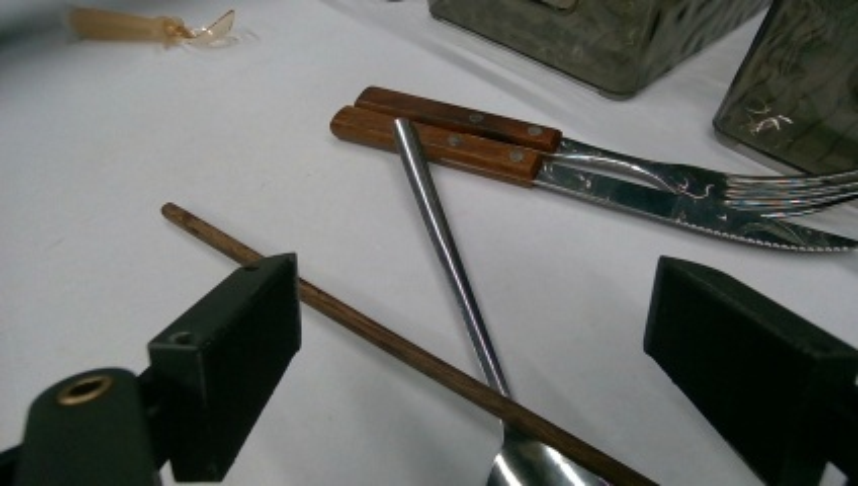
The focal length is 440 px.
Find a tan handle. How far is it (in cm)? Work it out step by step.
Location: (152, 27)
Edge pixels: (69, 22), (184, 29)
Apparent size = sqrt((184 - 69)**2 + (29 - 22)**2) = 115 px
Real size ~ 8.0 cm
Distance from the camera = focal length * real size / apparent size = 440 * 8.0 / 115 = 30.6 cm
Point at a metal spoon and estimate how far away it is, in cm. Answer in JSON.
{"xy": [446, 244], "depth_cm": 16.0}
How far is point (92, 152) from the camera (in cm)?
22.3
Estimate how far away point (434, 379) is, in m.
0.131
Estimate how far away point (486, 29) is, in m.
0.249
